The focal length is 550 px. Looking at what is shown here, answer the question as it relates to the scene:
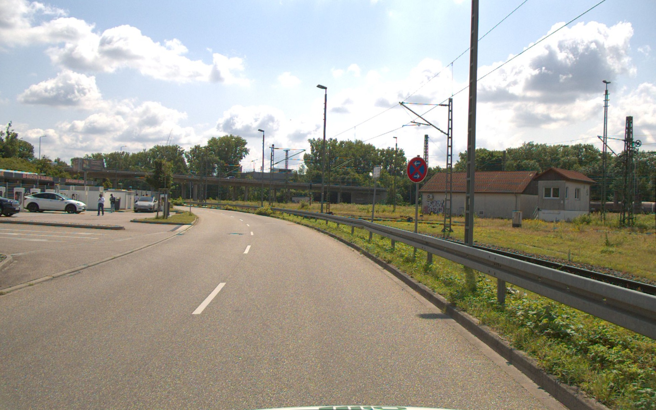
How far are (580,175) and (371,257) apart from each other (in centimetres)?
6167

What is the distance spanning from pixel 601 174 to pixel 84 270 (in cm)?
4700

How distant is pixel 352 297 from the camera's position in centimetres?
918

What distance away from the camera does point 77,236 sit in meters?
23.0

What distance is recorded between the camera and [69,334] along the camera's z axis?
659 cm

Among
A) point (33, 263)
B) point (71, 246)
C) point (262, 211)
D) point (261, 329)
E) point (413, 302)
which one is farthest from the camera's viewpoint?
point (262, 211)

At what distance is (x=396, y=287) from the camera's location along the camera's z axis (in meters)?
10.2

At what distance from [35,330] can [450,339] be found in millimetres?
5031

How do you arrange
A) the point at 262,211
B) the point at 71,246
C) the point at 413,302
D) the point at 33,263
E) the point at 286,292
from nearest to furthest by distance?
1. the point at 413,302
2. the point at 286,292
3. the point at 33,263
4. the point at 71,246
5. the point at 262,211

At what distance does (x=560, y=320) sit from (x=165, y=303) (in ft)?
18.7

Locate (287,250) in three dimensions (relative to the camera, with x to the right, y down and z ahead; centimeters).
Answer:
(-147, 151, 1787)

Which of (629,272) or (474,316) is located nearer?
(474,316)

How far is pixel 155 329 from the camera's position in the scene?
6.85 m

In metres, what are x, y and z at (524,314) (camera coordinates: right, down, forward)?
(2.29, 1.29, 6.63)

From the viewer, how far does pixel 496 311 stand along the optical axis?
6.91 metres

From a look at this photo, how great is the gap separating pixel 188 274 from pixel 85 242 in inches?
418

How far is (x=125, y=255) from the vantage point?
53.3 feet

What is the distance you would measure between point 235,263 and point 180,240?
30.5 ft

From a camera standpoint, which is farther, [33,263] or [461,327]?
[33,263]

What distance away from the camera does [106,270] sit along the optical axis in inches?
508

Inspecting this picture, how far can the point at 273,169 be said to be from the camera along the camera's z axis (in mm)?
61802

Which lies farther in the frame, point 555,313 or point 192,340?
point 192,340

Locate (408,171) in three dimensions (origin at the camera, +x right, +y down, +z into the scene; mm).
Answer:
(1838, -713, 13514)
